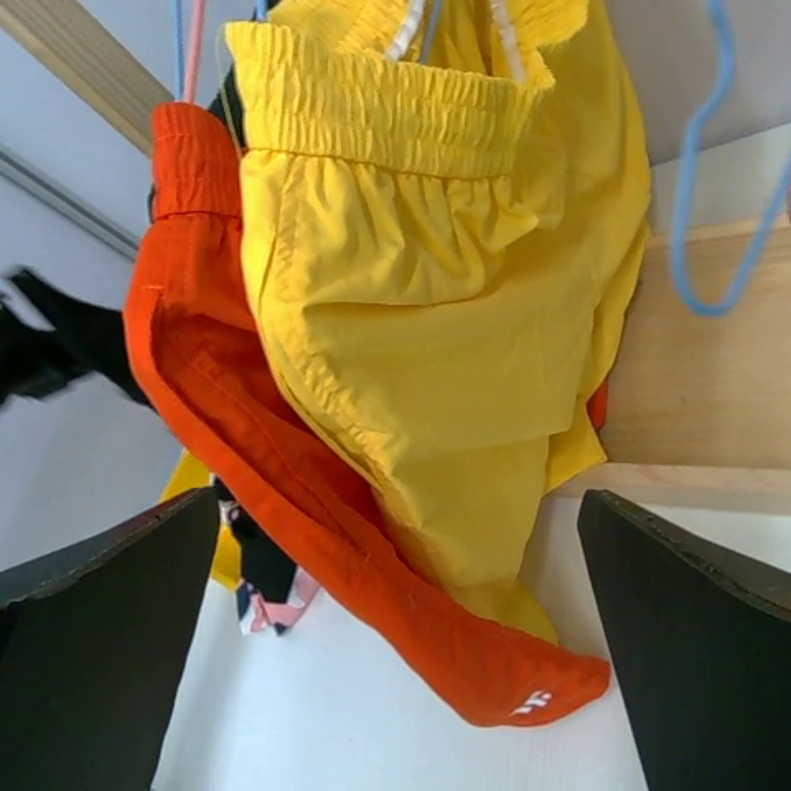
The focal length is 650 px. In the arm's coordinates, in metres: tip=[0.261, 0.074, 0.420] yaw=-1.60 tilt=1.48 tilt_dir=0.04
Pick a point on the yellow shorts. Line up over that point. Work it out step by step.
Yellow shorts: at (427, 280)
Going straight down, the gripper lands at: (748, 696)
Error right in the picture ~ -0.036 m
Error up in the picture ~ 0.140 m
Picture right, in the arm's axes = (cos(yaw), sin(yaw)) = (cos(-1.60), sin(-1.60)) = (-0.029, -1.000)
Picture up, in the arm's axes = (-sin(yaw), cos(yaw)) = (1.000, -0.029)
Move = error right * picture right + error up * picture up = -0.036 * (-0.029, -1.000) + 0.140 * (1.000, -0.029) = (0.141, 0.032) m
New position = tip + move = (0.261, 0.074) + (0.141, 0.032) = (0.402, 0.106) m
Length of the move = sqrt(0.141**2 + 0.032**2) = 0.145 m
Lined up already (within 0.02 m)? 0.145 >= 0.02, so no
